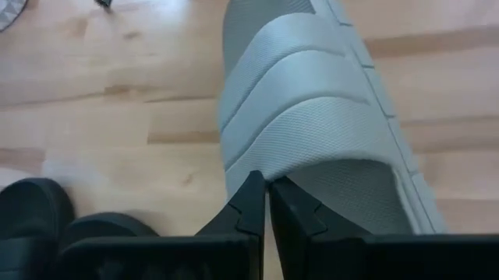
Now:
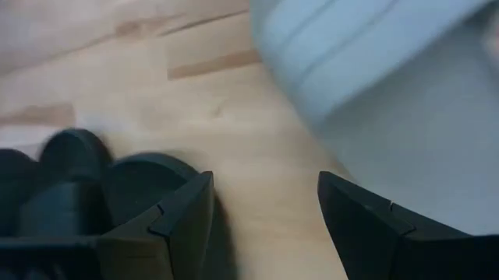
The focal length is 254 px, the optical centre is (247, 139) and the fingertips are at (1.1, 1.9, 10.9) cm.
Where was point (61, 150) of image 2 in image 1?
[18, 199]
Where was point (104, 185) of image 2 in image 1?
[61, 244]
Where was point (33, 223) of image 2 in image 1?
out of view
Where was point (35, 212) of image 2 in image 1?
out of view
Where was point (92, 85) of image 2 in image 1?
[69, 135]
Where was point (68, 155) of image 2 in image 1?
[26, 205]
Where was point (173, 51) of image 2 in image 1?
[157, 118]
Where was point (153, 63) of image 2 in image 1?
[136, 126]
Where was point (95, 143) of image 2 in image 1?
[59, 195]
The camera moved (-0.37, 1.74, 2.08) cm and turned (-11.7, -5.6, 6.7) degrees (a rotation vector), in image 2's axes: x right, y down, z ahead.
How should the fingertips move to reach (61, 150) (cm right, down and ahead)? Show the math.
Match in image 1: (18, 199)
Lens distortion: small
Without the rotation = (18, 199) rotated by (11.7, 5.6, -6.7) degrees = (71, 166)
Disparity in y = 166 − 150 = 16 px
Pixels from centre = 166 − 139 = 27 px
Depth = (focal length × move down − pixels from centre × move ahead) ÷ disparity = (254 × 1.74 − 27 × 2.08) ÷ 16 = (441.96 − 56.16) ÷ 16 = 385.8 ÷ 16 = 24.1 cm
Right of the camera ≈ -18.0 cm
Down from the camera ≈ 1.0 cm
From the fingertips = (right, down, depth) − fingertips = (-18.0, 1.0, 24.1) − (1.1, 1.9, 10.9) = (-19.1, -0.9, 13.2) cm
Is that point where the fingertips would close? no
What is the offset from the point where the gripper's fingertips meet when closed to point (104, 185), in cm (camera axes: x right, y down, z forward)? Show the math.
Match in image 1: (61, 244)
Lens distortion: small, but the parallax is too slight for a reliable depth
Depth ≈ 22.5 cm
Right of the camera = (x − centre x) × depth ÷ focal length = (104 − 247) × 22.5 ÷ 254 = -12.7 cm
Down from the camera = (y − centre y) × depth ÷ focal length = (185 − 139) × 22.5 ÷ 254 = 4.1 cm
From the fingertips = (right, down, depth) − fingertips = (-12.7, 4.1, 22.5) − (1.1, 1.9, 10.9) = (-13.8, 2.2, 11.6) cm
Is that point where the fingertips would close? no
